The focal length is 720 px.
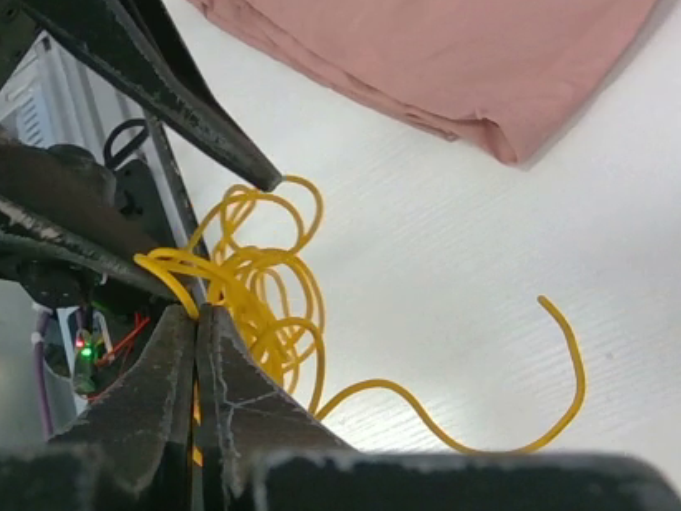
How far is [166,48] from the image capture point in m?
0.18

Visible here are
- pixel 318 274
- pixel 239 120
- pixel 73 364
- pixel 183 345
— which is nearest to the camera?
pixel 183 345

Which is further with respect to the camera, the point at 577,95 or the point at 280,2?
the point at 280,2

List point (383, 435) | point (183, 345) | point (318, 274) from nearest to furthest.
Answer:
point (183, 345)
point (383, 435)
point (318, 274)

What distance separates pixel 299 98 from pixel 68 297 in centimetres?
21.9

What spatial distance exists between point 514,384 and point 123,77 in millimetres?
307

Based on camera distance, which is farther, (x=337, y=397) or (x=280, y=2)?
(x=280, y=2)

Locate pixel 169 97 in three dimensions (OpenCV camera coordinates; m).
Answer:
(-0.038, -0.035, 0.153)

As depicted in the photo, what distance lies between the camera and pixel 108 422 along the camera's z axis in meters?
0.08

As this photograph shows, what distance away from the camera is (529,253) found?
1.384ft

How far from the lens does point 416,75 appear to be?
47.6cm

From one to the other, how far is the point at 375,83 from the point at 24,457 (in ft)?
1.54

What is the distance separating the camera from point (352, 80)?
49.6 cm

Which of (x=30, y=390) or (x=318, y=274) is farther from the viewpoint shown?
(x=30, y=390)

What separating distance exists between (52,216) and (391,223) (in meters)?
0.32

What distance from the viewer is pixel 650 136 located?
1.373 ft

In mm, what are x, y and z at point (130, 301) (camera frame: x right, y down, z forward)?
(-145, 32, 477)

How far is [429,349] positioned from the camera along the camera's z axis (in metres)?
0.42

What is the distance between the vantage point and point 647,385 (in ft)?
1.24

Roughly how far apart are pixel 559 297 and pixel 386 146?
0.472 feet

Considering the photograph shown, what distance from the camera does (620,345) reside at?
0.39 metres

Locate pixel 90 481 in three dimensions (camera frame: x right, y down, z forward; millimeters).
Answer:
(-13, 11, 35)

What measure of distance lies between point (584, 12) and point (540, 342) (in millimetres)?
193
